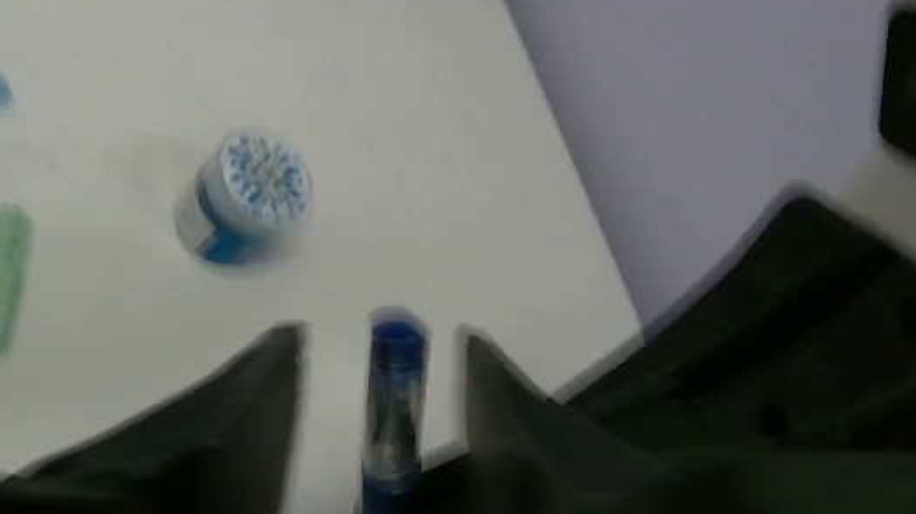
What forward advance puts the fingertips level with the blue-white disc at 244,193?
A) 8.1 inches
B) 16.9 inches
A
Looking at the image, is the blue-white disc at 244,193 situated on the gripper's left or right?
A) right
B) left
B
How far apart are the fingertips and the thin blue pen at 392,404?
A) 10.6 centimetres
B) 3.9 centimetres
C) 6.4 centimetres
B
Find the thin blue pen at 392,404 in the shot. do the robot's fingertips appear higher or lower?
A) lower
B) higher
B
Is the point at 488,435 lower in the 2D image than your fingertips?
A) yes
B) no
A
